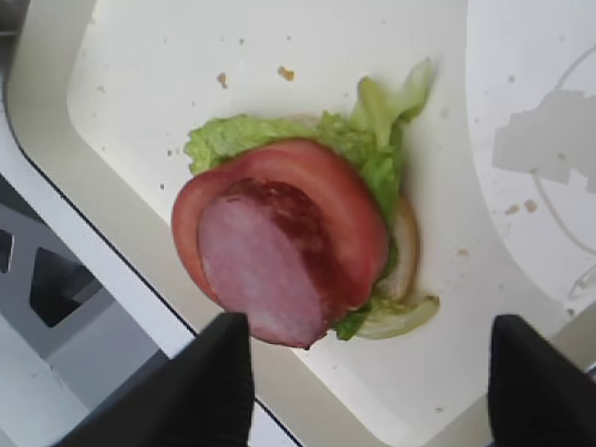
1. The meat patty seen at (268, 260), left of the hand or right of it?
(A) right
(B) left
(B)
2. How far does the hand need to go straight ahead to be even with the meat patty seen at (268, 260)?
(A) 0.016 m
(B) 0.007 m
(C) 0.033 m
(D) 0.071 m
(D)
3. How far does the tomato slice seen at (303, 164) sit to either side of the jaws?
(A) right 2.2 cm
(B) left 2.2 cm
(B)
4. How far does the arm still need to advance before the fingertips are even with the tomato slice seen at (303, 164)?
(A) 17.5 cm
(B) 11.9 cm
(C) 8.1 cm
(C)
